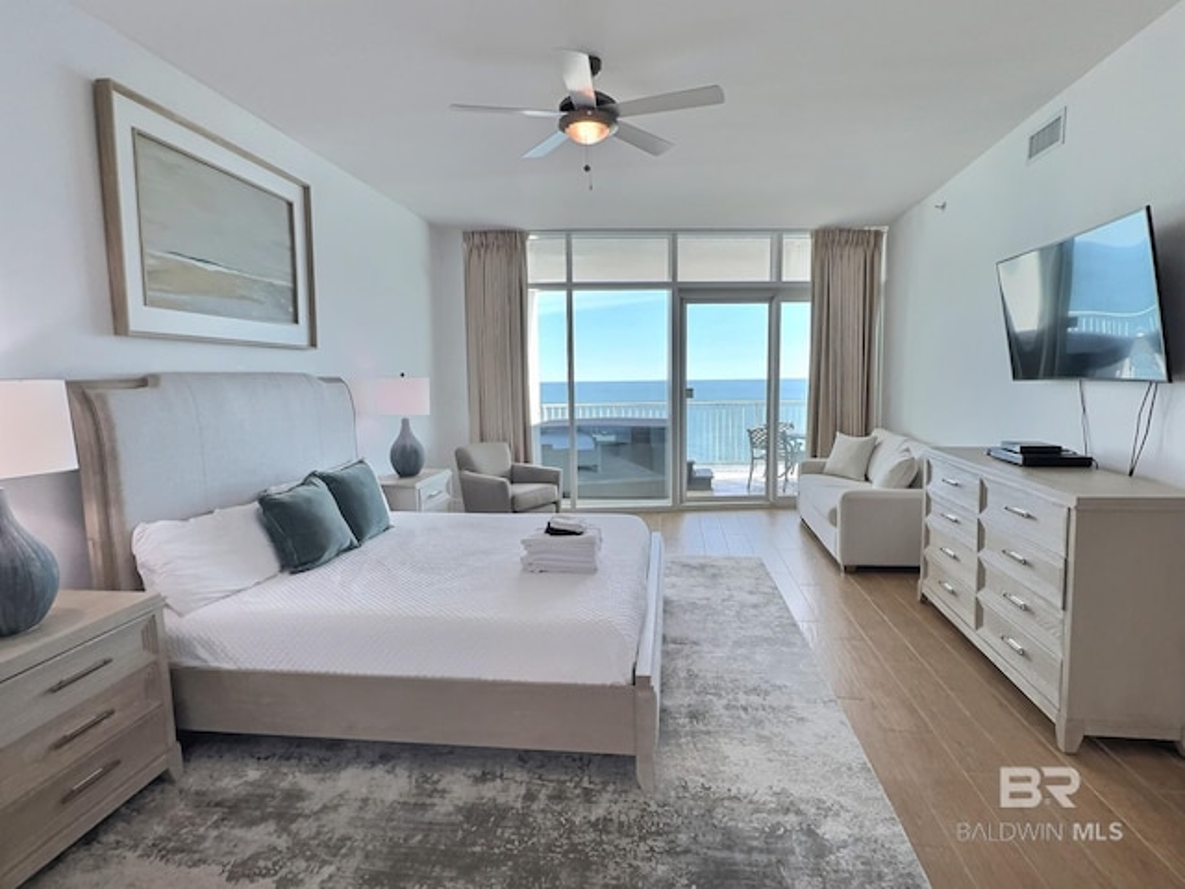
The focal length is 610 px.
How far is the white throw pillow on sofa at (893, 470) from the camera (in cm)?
444.9
